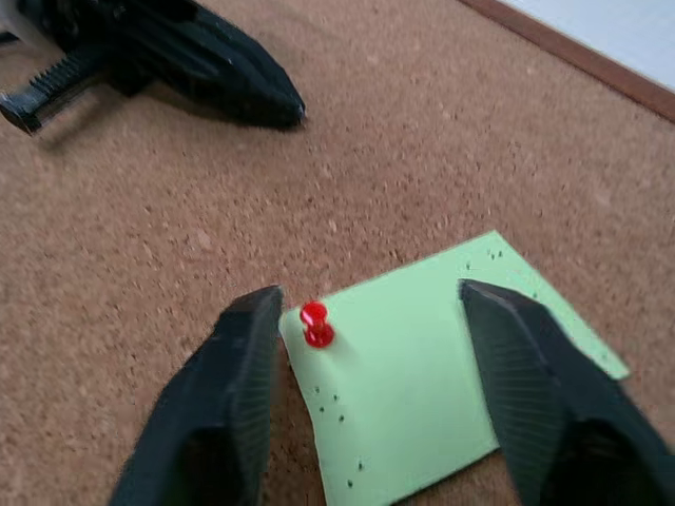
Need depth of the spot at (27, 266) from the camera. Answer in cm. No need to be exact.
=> The spot at (27, 266) sits about 13 cm away.
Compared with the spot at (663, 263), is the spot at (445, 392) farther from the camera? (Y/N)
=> N
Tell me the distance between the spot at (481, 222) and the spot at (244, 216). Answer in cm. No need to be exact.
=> Around 8 cm.
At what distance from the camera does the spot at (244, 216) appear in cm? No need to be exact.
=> Around 14 cm.
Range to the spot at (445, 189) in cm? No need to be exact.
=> Roughly 15 cm.
